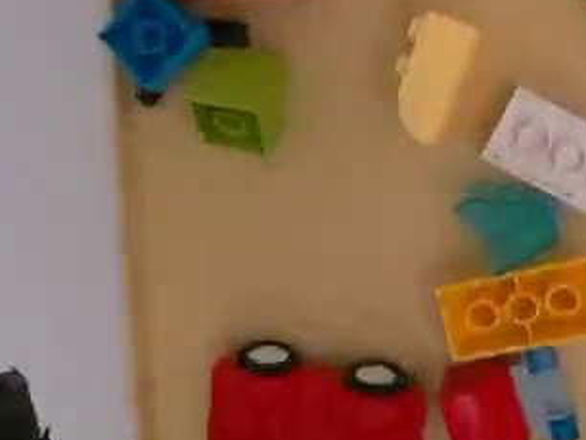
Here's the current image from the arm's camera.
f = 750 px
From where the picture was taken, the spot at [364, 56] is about 0.299 metres away.
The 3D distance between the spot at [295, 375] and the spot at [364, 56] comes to 0.137 metres.
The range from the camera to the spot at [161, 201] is 0.345 metres.
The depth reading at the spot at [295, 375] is 0.326 metres.
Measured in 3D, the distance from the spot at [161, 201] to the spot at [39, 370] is 0.116 metres.
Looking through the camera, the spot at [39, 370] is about 0.396 metres away.
